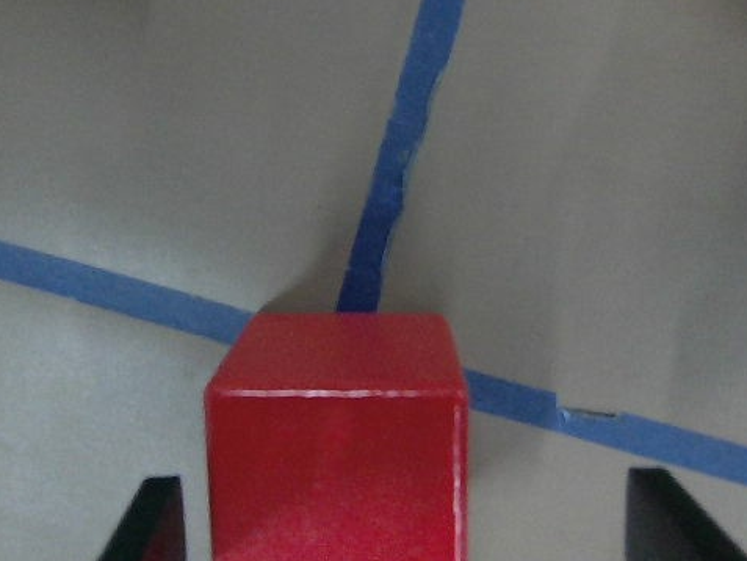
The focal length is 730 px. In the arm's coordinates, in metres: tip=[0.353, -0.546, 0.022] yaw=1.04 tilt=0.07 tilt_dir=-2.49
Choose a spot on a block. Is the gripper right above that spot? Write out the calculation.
Block: pixel (422, 555)
Spot straight below the gripper: (399, 488)
Gap right in the image ≈ 0.004 m
Gap up in the image ≈ -0.002 m
Image right, in the arm's axes = (cos(yaw), sin(yaw)) = (cos(1.04), sin(1.04)) = (0.506, 0.862)
Image up, in the arm's axes = (-sin(yaw), cos(yaw)) = (-0.862, 0.506)
Move = gap right × image right + gap up × image up = 0.004 × (0.506, 0.862) + (-0.002) × (-0.862, 0.506) = (0.004, 0.002) m
Target = tip + move = (0.353, -0.546) + (0.004, 0.002) = (0.357, -0.544) m
Distance to move = √(0.004² + 0.002²) = 0.004 m
Lined up (within 0.02 m)? 0.004 < 0.02, so yes
